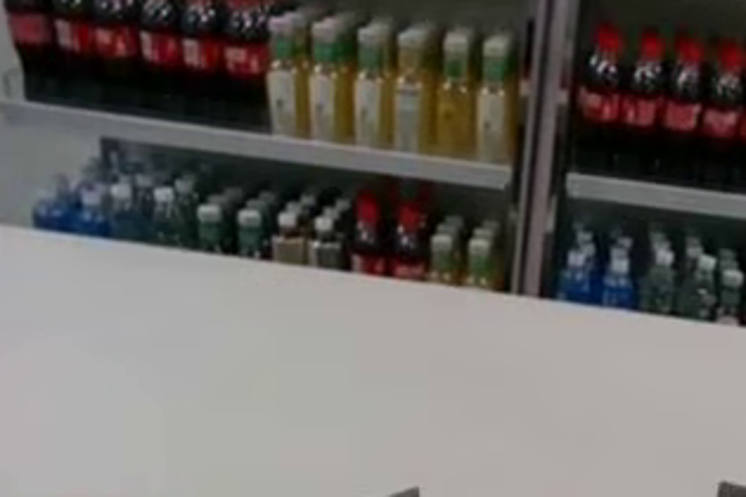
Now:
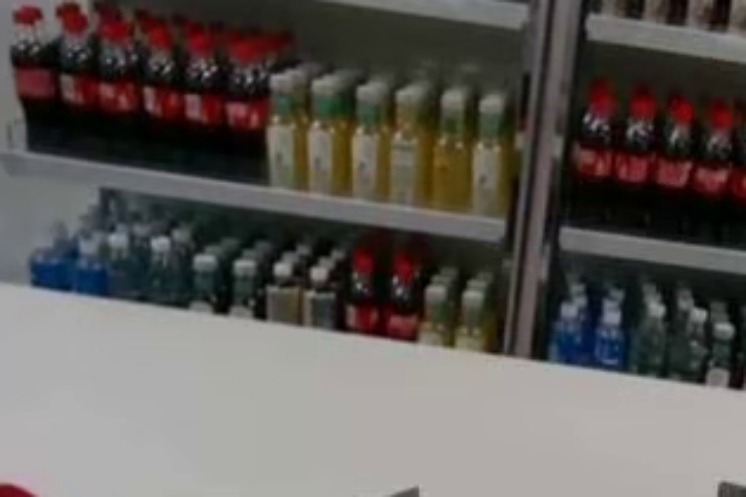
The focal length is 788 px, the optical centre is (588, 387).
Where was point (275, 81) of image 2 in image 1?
[274, 25]
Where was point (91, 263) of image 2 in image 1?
[94, 215]
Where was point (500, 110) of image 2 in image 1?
[505, 52]
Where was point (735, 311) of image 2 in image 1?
[744, 258]
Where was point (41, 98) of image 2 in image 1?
[37, 45]
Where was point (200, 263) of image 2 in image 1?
[203, 214]
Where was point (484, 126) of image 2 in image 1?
[488, 69]
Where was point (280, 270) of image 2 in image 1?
[284, 221]
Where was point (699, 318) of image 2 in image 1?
[708, 265]
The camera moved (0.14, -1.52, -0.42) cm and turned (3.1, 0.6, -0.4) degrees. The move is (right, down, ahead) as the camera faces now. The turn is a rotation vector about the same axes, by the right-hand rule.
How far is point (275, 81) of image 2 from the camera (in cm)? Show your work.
Same point in image 1: (274, 25)
Lens distortion: small
Without the rotation = (274, 25) rotated by (-3.1, -0.6, 0.4) degrees = (274, 72)
Shift in y = 72 - 81 = -9 px, too small to triangulate
Depth ≈ 133.8 cm
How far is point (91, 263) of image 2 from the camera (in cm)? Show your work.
Same point in image 1: (94, 215)
Lens distortion: small
Without the rotation = (94, 215) rotated by (-3.1, -0.6, 0.4) degrees = (89, 255)
Shift in y = 255 - 263 = -8 px, too small to triangulate
Depth ≈ 142.7 cm
